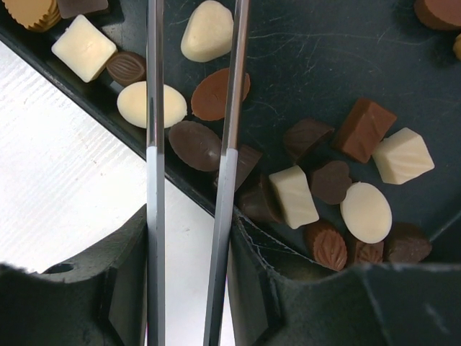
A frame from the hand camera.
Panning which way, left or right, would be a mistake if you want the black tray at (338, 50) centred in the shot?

Left.

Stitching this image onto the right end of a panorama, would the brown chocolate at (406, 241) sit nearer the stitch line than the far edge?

No.

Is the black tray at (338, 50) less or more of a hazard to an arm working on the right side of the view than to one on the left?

More.

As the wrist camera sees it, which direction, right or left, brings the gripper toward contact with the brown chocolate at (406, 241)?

Right.

